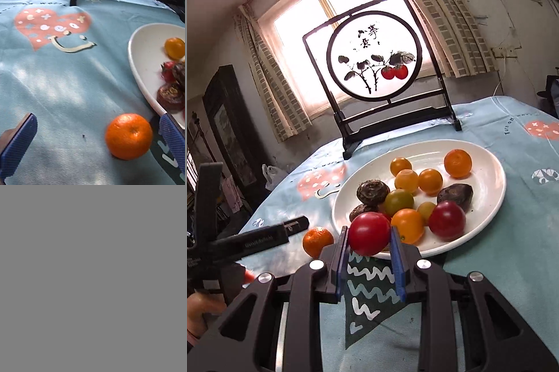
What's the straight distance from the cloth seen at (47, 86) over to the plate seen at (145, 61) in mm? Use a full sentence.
As the crow flies, the cloth seen at (47, 86) to the plate seen at (145, 61) is 149 mm.
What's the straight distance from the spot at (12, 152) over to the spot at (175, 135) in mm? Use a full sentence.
As the crow flies, the spot at (12, 152) to the spot at (175, 135) is 102 mm.
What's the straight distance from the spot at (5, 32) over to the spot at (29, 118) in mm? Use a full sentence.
As the crow flies, the spot at (5, 32) to the spot at (29, 118) is 212 mm.
